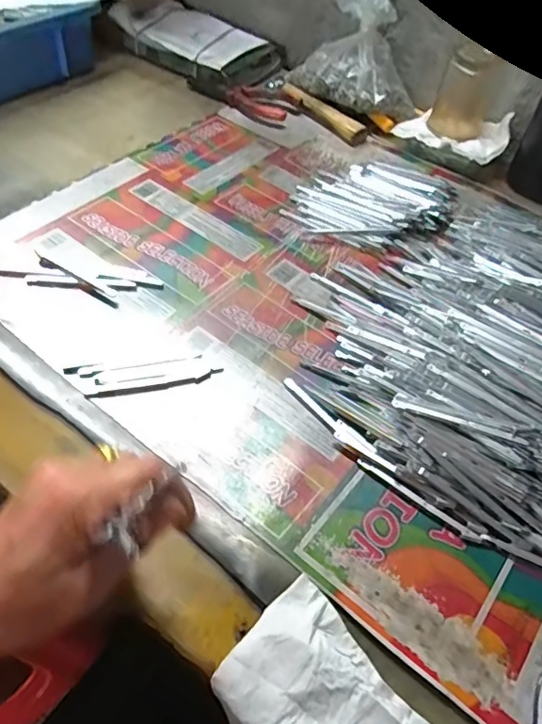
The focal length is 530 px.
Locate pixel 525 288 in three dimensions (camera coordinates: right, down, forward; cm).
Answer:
(20.8, -5.9, 43.3)

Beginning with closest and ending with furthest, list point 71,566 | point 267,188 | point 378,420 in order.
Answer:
point 71,566, point 378,420, point 267,188

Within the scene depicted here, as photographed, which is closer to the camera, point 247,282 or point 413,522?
point 413,522

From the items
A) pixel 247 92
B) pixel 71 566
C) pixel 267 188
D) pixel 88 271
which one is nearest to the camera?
pixel 71 566

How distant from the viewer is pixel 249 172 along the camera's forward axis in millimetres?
573

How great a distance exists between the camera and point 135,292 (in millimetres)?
447

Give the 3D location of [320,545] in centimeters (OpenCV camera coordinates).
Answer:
(3.0, 11.3, 31.7)

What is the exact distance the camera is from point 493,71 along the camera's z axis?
1.886 feet

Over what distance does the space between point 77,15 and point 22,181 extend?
9.02 inches

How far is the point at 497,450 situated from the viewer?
0.346 metres

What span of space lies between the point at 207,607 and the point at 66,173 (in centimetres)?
46.5

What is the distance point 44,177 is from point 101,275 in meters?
0.177

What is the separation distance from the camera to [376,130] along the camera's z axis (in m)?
0.643

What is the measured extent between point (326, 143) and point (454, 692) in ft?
1.818

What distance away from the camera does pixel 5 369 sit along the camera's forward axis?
1.256 feet

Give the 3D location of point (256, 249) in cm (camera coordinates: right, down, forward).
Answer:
(-1.4, -10.4, 49.5)

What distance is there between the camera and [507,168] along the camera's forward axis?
0.605 metres

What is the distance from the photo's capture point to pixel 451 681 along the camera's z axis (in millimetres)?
273

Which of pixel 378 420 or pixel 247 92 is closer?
pixel 378 420

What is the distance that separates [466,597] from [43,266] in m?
0.410

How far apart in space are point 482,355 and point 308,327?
0.137 meters

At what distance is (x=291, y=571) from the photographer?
304 mm
